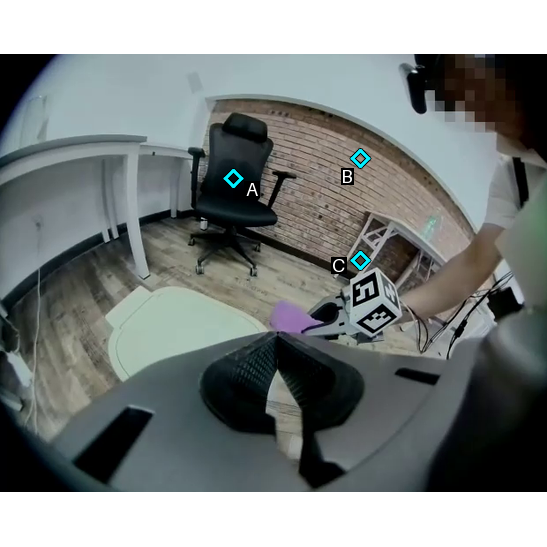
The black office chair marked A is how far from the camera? Roughly 868 millimetres.
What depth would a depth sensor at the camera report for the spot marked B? About 808 millimetres.
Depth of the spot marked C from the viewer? Close to 1272 millimetres.
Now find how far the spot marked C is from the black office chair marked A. Roughly 1424 millimetres in a straight line.
